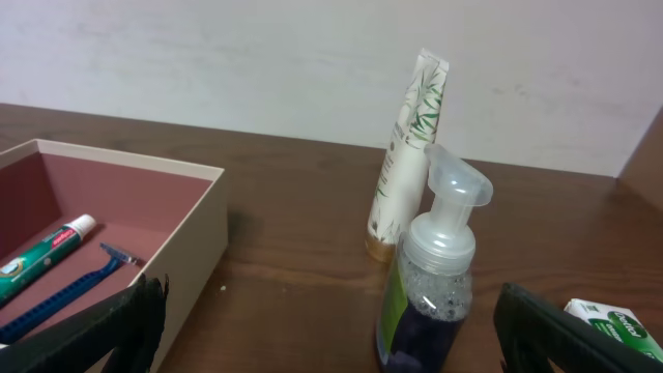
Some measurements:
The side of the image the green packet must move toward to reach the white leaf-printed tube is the left.
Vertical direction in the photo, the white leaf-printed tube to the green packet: down.
